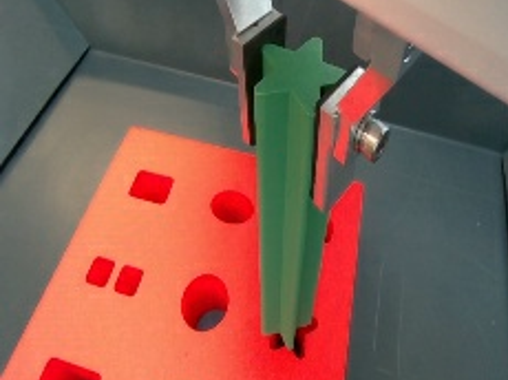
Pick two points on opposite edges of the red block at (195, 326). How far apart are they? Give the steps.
True size ≈ 22.7 cm
Edge pixels: (36, 310), (346, 342)
Size in pixels = sqrt((346 - 36)^2 + (342 - 310)^2) = 312 px
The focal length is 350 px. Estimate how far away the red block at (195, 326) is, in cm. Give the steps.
Depth = focal length * true size / size in pixels = 350 * 22.7 / 312 = 25.5 cm
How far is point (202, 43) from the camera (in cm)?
41.0
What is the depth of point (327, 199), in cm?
13.2
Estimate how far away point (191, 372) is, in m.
0.234
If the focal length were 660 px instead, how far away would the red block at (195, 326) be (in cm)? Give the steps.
Depth = focal length * true size / size in pixels = 660 * 22.7 / 312 = 48.0 cm
